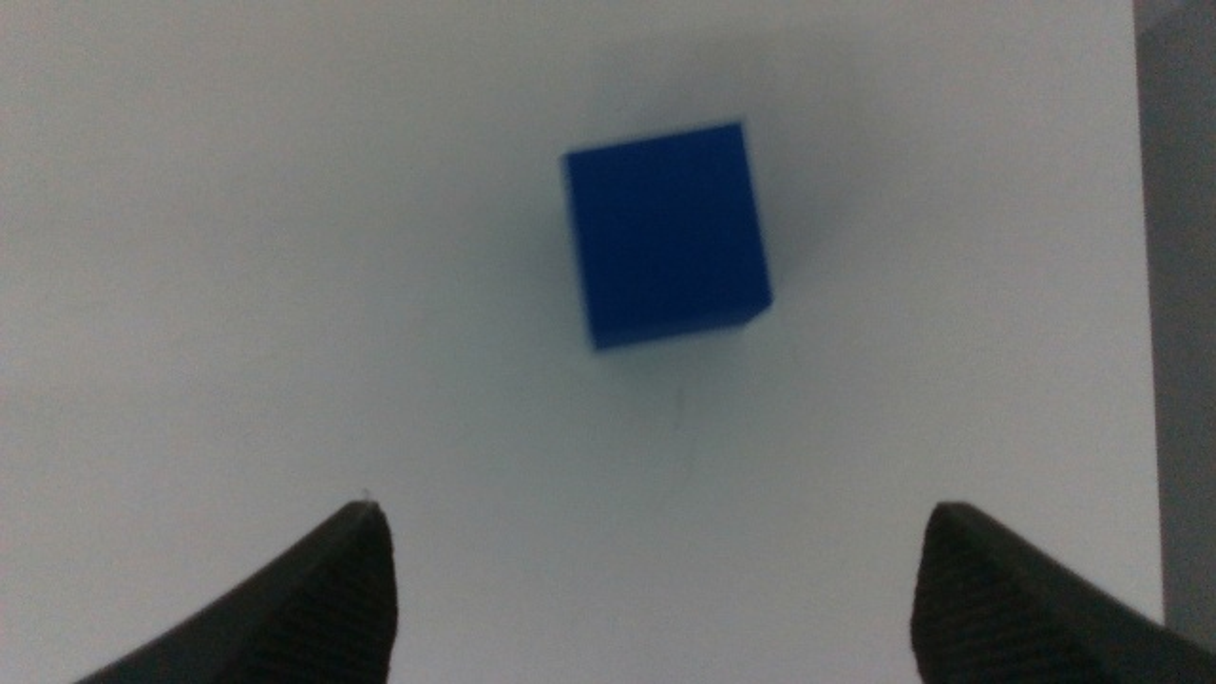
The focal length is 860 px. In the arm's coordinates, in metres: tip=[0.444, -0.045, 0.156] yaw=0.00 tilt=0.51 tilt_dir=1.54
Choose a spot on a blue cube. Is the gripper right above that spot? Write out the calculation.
Blue cube: at (673, 272)
Going straight down, the gripper lands at: (617, 524)
Offset right in the image ≈ 0.012 m
Offset up in the image ≈ 0.067 m
Image right, in the arm's axes = (cos(yaw), sin(yaw)) = (cos(0.00), sin(0.00)) = (1.000, 0.000)
Image up, in the arm's axes = (-sin(yaw), cos(yaw)) = (0.000, 1.000)
Move = offset right × image right + offset up × image up = 0.012 × (1.000, 0.000) + 0.067 × (0.000, 1.000) = (0.012, 0.067) m
Target = tip + move = (0.444, -0.045) + (0.012, 0.067) = (0.456, 0.022) m
Distance to move = √(0.012² + 0.067²) = 0.068 m
Lined up (within 0.02 m)? 0.068 ≥ 0.02, so no
